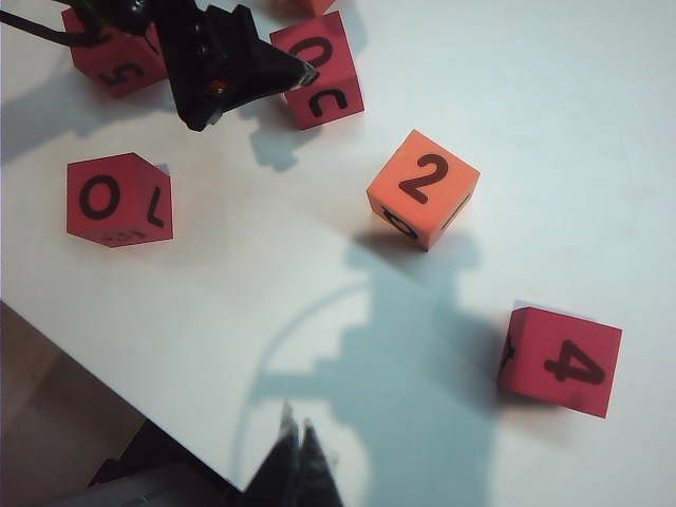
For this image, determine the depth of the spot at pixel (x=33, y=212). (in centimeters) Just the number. 39.1
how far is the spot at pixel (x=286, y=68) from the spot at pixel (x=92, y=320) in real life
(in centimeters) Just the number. 24.3
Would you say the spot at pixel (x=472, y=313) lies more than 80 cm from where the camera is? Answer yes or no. no
